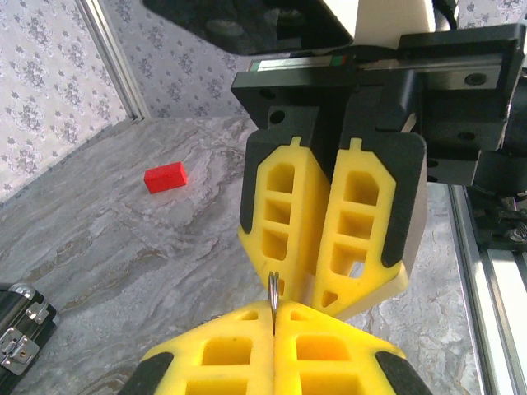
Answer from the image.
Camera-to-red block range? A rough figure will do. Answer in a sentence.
In camera coordinates, the red block has a depth of 507 mm.
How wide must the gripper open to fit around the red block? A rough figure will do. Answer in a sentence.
The width across the red block works out to 37 mm.
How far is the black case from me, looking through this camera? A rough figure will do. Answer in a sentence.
The photo places the black case at a depth of 300 mm.
